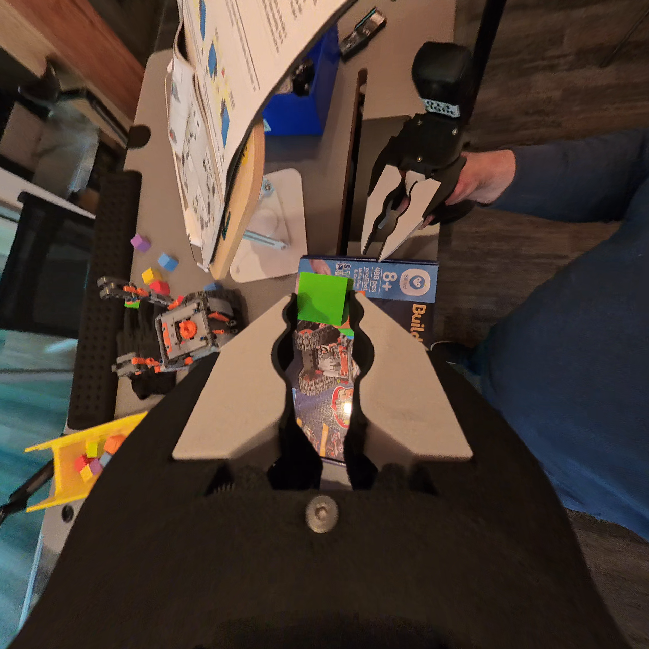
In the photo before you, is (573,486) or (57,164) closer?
(573,486)

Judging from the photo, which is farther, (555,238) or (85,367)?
(555,238)

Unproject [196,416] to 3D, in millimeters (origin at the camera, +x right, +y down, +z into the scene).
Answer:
(-34, 24, 71)

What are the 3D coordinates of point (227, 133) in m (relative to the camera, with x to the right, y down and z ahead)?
(-0.083, -0.164, 0.233)

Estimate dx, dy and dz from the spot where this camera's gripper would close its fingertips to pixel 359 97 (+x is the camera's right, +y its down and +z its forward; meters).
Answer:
(0.074, -0.459, 0.418)

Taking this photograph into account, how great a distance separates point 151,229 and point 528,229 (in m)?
1.689

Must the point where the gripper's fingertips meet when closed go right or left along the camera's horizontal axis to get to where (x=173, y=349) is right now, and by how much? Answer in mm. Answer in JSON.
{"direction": "left", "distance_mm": 241}

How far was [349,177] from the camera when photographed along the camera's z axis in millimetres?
548

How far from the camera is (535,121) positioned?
4.920ft

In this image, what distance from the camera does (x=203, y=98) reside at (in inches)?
11.61

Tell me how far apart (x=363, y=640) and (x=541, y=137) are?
213.8cm

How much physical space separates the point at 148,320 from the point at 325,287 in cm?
57.3

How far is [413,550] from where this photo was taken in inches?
1.76

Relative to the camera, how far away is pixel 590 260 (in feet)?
0.998

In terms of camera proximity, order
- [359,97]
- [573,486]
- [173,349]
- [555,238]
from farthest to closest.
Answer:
[555,238] → [359,97] → [173,349] → [573,486]

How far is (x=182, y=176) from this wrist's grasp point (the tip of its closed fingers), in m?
0.371

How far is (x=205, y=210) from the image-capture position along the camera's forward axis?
337mm

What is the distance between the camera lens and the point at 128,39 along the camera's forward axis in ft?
7.271

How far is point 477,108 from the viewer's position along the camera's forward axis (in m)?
1.586

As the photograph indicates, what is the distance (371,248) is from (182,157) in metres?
0.321

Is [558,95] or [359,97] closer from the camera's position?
[359,97]

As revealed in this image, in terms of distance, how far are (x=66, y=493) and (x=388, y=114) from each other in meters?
0.937

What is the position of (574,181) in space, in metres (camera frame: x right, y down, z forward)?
(0.316, -0.181, 0.344)

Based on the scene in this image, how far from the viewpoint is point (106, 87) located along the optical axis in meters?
0.756

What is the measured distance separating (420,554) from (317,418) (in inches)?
15.35

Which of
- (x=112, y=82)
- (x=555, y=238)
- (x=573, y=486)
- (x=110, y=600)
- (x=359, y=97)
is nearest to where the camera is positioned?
(x=110, y=600)

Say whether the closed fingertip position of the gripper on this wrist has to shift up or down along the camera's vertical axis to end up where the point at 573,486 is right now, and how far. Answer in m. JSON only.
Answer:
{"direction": "down", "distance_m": 0.215}
